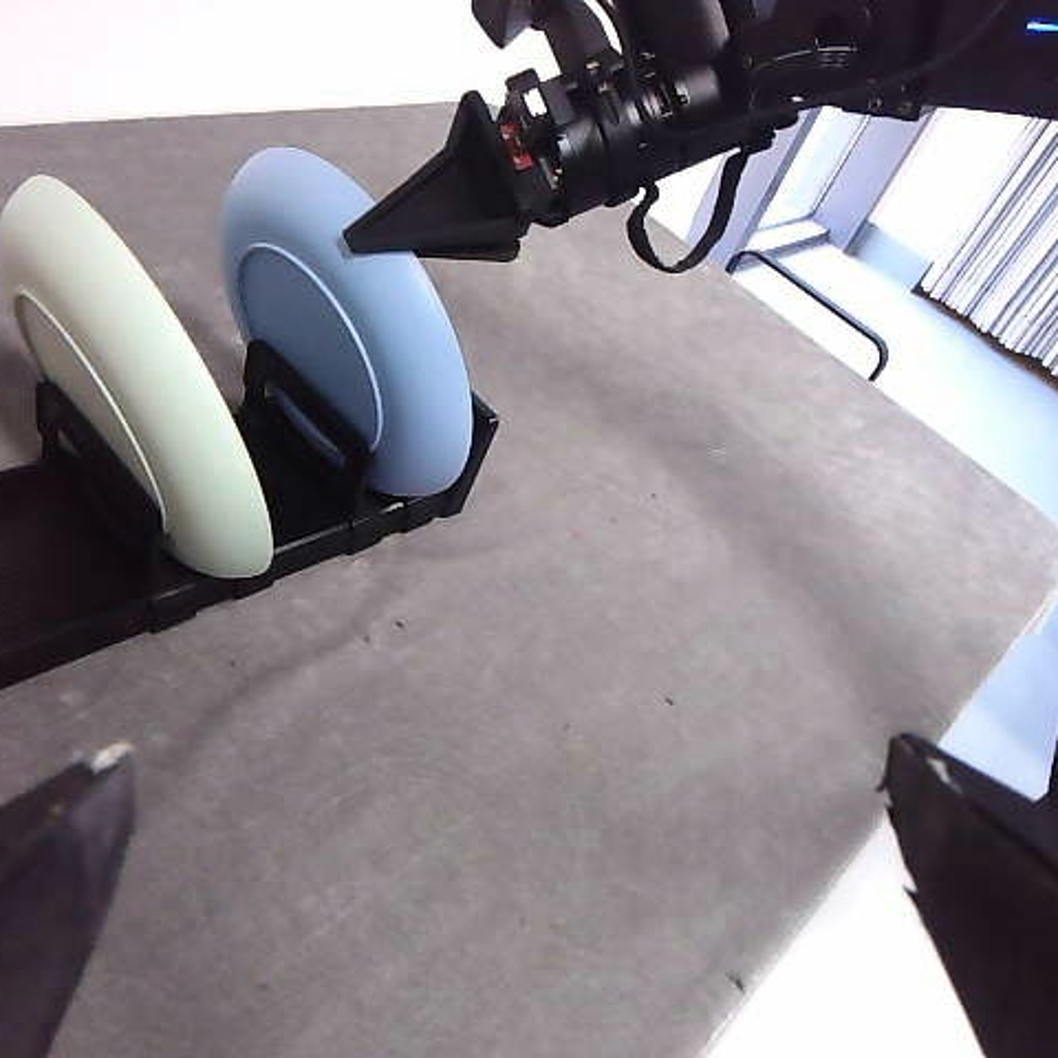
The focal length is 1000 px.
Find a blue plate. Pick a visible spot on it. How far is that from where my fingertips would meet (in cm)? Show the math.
Where the fingertips would meet: at (521, 770), depth ≈ 12.3 cm
Blue plate: at (360, 325), depth ≈ 47.2 cm
Ahead = object depth - fingertip depth = 47.2 - 12.3 = 34.9 cm
Right of the fingertips ≈ -7.3 cm
Down from the fingertips ≈ -12.6 cm
Total distance = sqrt(ahead^2 + right^2 + down^2) = sqrt(34.9^2 + (-7.3)^2 + (-12.6)^2) = 37.8 cm
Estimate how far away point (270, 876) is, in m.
0.432
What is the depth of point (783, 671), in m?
0.649
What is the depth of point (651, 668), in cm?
60.7
